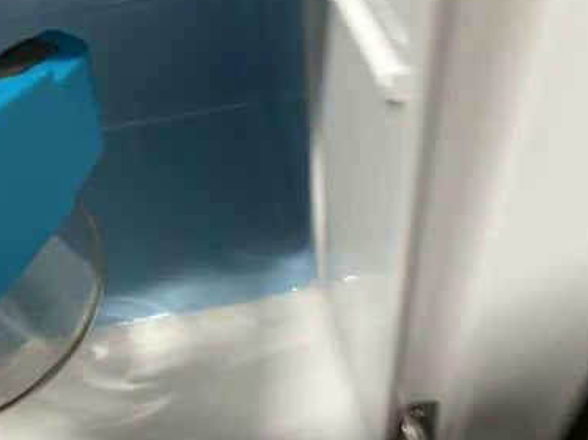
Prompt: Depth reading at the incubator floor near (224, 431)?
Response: 25.5 cm

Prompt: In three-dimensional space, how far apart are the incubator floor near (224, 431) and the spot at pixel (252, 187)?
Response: 11.5 cm

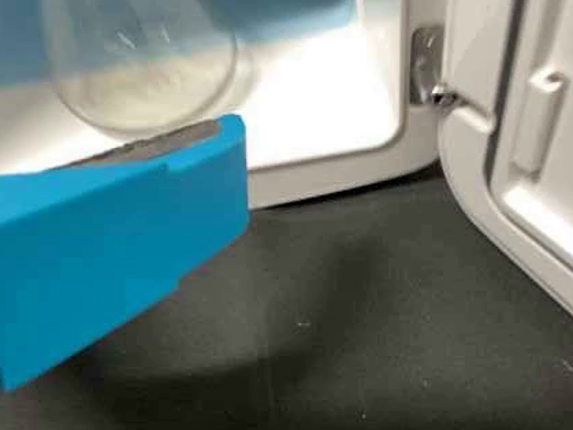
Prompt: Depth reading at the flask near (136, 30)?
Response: 31.1 cm

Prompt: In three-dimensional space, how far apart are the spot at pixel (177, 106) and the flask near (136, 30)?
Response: 6.3 cm

